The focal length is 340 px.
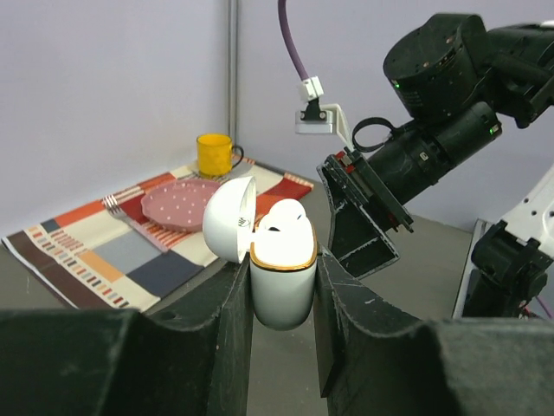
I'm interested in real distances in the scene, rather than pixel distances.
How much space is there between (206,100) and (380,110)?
0.47 m

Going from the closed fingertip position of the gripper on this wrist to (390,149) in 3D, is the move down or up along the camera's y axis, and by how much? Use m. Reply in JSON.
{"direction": "up", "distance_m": 0.073}

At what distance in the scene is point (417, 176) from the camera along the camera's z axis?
0.30 metres

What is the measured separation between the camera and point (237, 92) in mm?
1003

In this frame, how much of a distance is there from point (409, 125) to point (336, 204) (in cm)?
10.0

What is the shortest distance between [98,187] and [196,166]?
0.799 ft

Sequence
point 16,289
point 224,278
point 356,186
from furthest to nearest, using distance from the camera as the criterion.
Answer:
point 16,289 → point 356,186 → point 224,278

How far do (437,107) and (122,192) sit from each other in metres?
0.68

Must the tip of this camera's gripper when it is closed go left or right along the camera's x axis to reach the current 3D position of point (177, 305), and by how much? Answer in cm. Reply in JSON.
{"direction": "left", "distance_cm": 2.7}

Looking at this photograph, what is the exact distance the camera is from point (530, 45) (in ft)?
0.87

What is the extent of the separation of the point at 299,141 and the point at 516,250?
0.62 meters

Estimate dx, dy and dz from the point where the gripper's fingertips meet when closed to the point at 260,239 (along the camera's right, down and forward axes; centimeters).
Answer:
(-0.8, -0.9, -3.4)

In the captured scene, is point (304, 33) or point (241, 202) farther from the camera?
point (304, 33)

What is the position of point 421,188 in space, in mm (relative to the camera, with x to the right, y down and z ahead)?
(128, -18, 306)

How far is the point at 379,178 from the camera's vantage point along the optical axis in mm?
295

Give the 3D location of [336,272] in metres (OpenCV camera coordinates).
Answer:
(0.018, 0.021, 0.110)

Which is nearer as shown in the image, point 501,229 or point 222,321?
point 222,321

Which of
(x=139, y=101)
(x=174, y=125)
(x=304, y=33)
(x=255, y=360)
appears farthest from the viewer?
(x=174, y=125)

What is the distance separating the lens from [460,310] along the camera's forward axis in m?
0.54

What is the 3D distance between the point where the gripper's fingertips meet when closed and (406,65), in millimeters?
184

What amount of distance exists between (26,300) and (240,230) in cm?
53.7

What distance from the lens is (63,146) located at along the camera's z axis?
2.153 ft

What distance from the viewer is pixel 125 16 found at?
67.6 cm

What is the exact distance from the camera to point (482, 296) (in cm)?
50.3

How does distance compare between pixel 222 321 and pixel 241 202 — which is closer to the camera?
pixel 222 321

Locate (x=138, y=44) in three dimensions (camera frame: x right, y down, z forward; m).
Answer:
(-0.307, -0.352, 0.721)

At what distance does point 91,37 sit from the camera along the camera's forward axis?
636 millimetres
